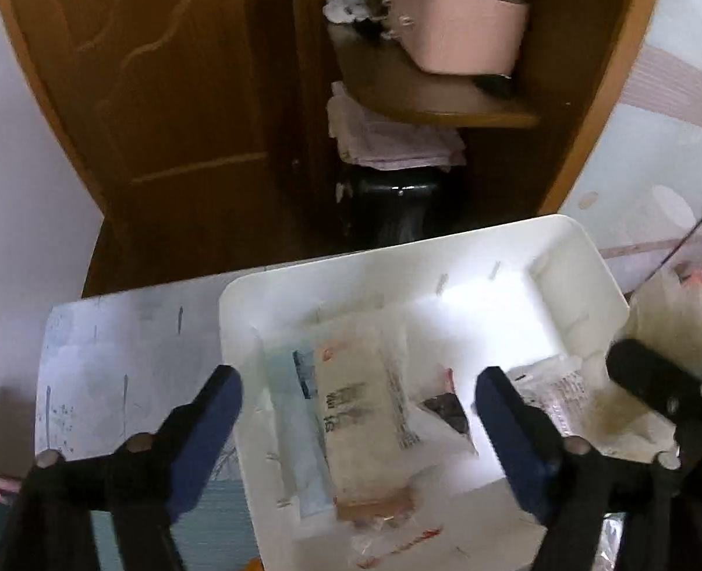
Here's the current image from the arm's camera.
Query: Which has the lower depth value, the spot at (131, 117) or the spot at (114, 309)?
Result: The spot at (114, 309)
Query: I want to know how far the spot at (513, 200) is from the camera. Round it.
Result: 0.60 metres
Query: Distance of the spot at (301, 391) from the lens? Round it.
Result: 0.28 metres
